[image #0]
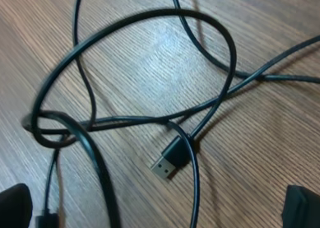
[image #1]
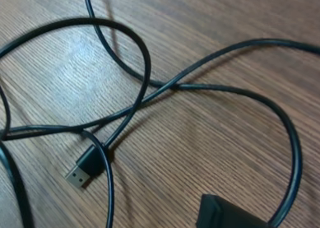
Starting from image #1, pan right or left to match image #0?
Left
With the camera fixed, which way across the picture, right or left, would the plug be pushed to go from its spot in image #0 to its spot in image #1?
Left
